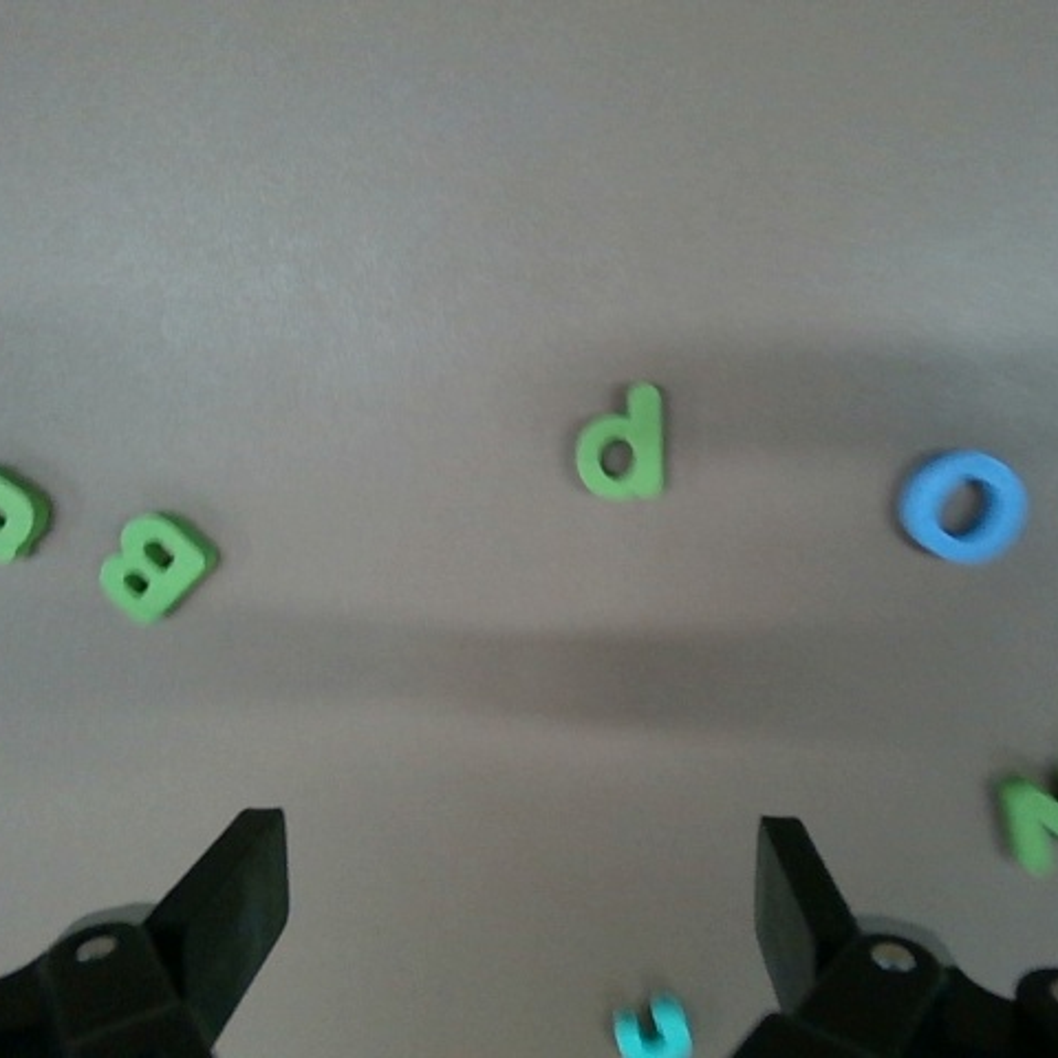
**Question:** Quick check: width of the small green letter at column 164, row 556? Use centimetres. Answer in JSON.
**Answer:** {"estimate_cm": 3.6}

**Question:** How far away does the small green letter at column 164, row 556 sit from the point where this was shot? Use centimetres. Answer in JSON.
**Answer:** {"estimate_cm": 26.4}

